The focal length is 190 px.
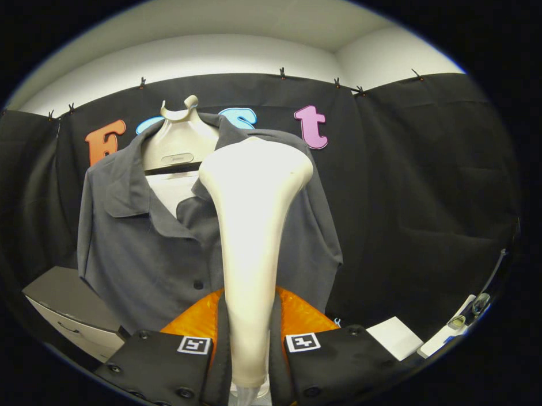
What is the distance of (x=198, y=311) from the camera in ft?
0.306

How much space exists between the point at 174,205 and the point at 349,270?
121.5cm

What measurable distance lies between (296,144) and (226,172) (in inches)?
7.18

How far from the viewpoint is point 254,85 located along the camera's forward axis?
0.800 meters

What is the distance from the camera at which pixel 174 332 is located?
0.064 m

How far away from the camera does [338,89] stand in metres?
0.899

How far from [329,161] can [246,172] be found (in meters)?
0.921

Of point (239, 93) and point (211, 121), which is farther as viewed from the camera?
point (239, 93)

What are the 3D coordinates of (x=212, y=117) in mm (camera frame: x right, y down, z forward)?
(-88, -155, 251)

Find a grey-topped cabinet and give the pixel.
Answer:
(65,295)

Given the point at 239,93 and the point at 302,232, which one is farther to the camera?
the point at 239,93

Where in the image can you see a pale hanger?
(175, 140)

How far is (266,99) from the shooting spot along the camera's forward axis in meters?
0.829

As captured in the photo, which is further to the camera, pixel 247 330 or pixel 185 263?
pixel 185 263

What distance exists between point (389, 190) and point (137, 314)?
1190 mm

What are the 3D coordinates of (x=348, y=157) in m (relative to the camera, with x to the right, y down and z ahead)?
(0.449, -0.295, 0.973)

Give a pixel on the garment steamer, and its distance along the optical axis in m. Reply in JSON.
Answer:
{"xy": [250, 226], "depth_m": 0.120}

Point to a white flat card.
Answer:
[395, 337]

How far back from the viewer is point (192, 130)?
246 mm

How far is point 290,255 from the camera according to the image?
0.263 meters

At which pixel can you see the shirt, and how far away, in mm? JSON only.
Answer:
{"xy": [146, 249], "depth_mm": 213}

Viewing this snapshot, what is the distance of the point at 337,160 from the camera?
37.93 inches
